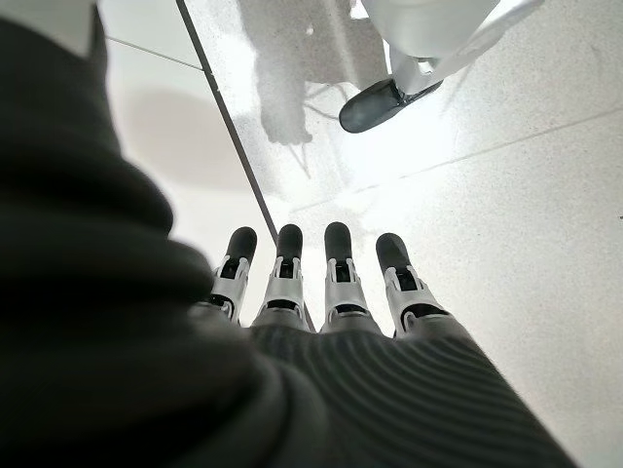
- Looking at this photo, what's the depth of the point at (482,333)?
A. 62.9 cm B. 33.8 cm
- A
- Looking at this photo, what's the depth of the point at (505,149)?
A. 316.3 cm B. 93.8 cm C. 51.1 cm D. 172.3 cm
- C
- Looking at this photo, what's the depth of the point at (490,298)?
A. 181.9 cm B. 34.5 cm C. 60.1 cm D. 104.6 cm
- C
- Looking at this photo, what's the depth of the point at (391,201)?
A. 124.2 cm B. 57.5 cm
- B
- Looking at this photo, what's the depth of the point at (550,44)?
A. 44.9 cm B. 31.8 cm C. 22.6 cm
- A
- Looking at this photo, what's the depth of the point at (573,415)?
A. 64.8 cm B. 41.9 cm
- A
